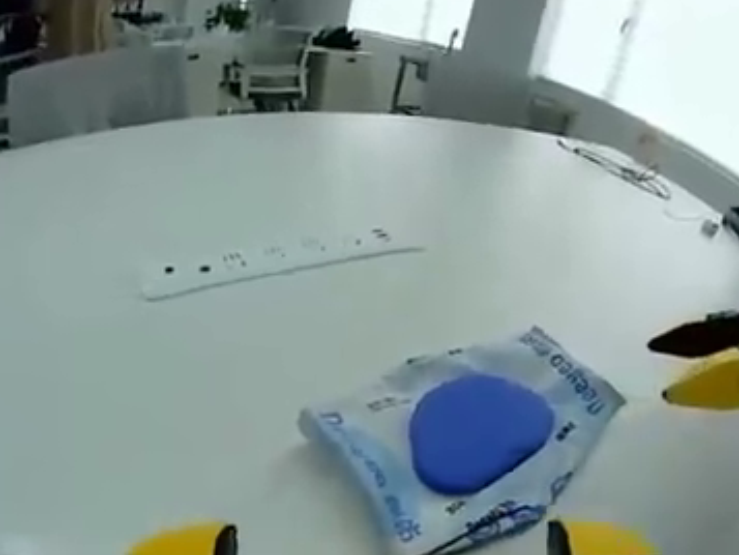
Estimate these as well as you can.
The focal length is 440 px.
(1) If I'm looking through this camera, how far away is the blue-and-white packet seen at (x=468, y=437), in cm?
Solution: Roughly 25.3 cm
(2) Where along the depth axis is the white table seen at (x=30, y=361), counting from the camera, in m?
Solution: Roughly 0.252 m
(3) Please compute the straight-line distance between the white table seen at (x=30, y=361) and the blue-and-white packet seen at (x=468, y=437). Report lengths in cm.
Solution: Roughly 32.3 cm
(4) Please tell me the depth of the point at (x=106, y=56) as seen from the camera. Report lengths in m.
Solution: Roughly 0.770 m
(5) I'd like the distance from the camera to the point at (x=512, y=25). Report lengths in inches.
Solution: Roughly 98.0 in
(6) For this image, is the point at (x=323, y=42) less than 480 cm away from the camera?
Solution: Yes
